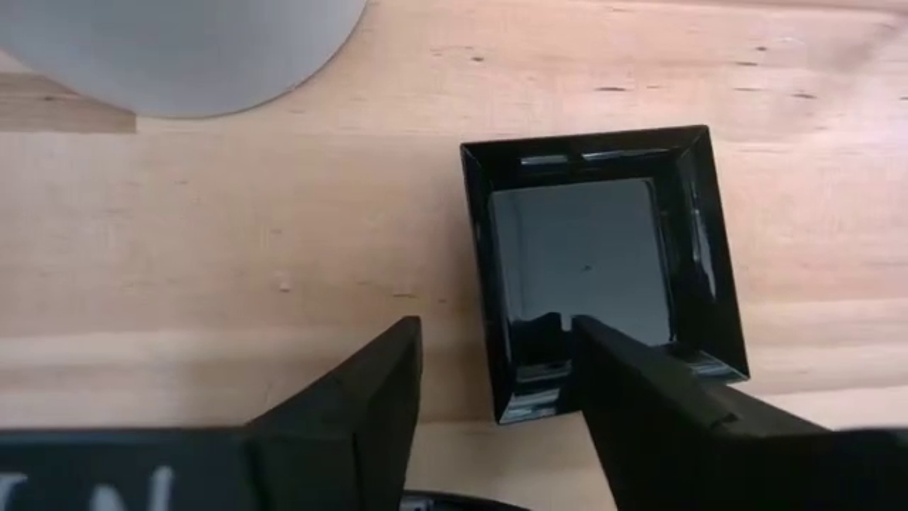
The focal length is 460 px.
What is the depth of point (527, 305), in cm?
10.9
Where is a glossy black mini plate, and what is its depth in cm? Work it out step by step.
Location: (600, 240)
Edges: (480, 284), (728, 252)
Span in pixels = √((728 − 480)² + (284 − 252)²) = 250 px
True span ≈ 5.9 cm
Distance from the camera = focal length × true span / span in pixels = 460 × 5.9 / 250 = 10.9 cm
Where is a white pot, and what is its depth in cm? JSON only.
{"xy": [172, 57], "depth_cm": 9.0}
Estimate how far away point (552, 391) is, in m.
0.106
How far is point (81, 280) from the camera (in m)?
0.104
